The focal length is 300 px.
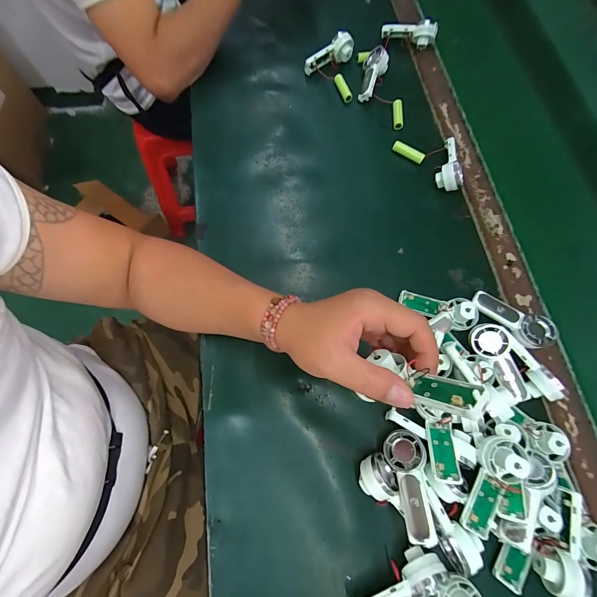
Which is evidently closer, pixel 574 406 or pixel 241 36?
pixel 574 406

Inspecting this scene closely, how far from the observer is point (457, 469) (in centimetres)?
29.9

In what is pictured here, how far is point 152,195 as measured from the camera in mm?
1224

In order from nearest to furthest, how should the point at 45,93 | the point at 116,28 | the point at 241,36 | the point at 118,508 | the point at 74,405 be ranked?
the point at 74,405 → the point at 118,508 → the point at 116,28 → the point at 241,36 → the point at 45,93

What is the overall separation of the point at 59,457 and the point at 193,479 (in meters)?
0.219

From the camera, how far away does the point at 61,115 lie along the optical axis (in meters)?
1.267

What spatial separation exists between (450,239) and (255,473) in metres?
0.395

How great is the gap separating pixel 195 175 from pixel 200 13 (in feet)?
0.720

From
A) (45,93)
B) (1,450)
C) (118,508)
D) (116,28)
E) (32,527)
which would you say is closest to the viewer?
(1,450)

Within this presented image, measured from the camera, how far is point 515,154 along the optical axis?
1.019 m

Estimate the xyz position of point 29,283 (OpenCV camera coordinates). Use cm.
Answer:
(-23.4, -1.3, 24.7)

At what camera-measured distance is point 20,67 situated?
1119 millimetres

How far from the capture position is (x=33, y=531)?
242mm

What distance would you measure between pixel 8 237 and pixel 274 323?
0.216m

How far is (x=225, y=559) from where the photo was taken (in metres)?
0.303

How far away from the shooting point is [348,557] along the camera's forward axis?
30.6cm

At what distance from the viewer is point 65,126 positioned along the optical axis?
4.133 ft

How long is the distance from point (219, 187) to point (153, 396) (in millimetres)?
318

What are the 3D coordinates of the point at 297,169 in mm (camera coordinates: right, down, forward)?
(-4, -199, 456)

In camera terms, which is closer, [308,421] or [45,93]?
[308,421]

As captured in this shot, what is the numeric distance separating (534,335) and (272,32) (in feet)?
2.071

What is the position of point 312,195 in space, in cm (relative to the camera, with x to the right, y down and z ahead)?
(1.8, -15.2, 43.7)

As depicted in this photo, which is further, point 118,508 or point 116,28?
point 116,28
